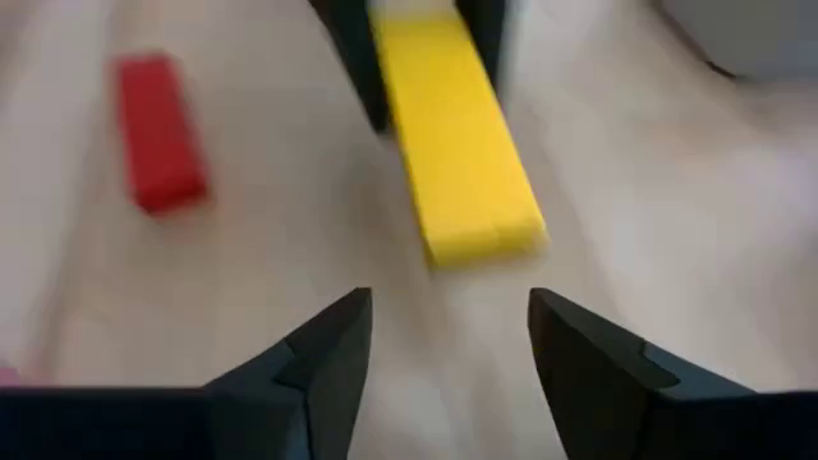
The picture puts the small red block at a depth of 15 cm.
